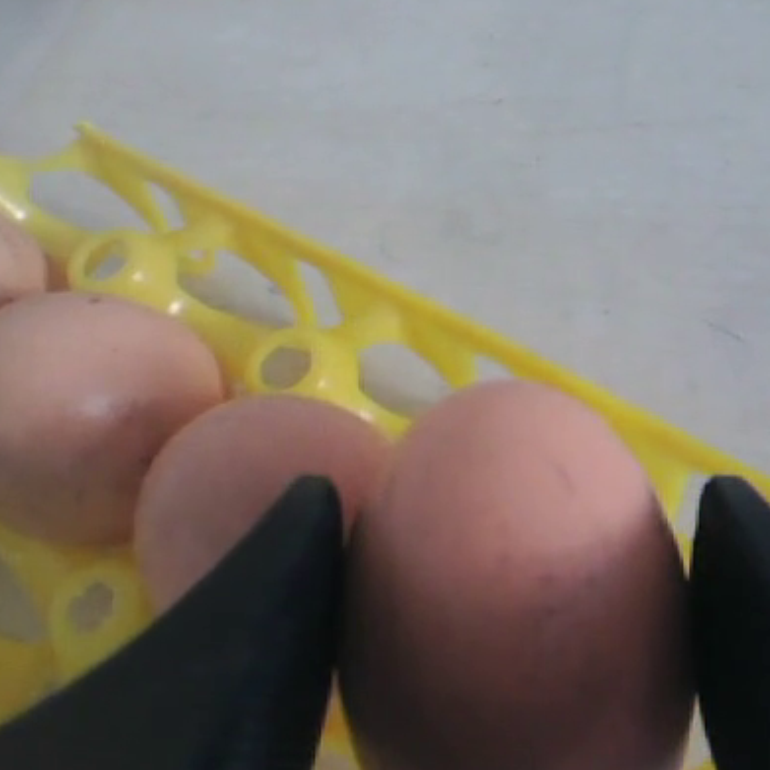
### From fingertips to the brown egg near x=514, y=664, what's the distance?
around 2.2cm

